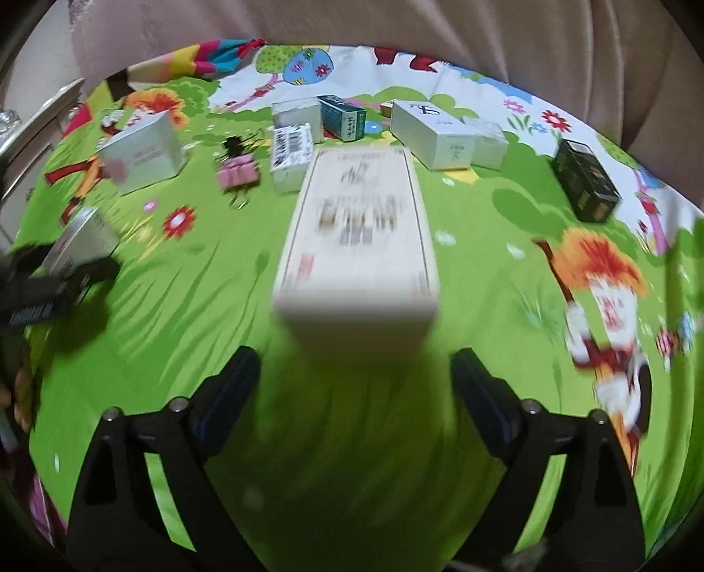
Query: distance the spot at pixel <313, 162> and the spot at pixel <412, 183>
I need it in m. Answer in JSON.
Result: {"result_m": 0.049}
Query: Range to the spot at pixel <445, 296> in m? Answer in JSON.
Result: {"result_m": 0.137}
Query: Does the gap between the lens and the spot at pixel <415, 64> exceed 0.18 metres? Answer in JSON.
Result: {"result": true}
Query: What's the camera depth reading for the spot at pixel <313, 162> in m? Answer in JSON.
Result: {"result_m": 0.121}
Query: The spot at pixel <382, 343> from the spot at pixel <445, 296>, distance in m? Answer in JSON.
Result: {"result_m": 0.055}
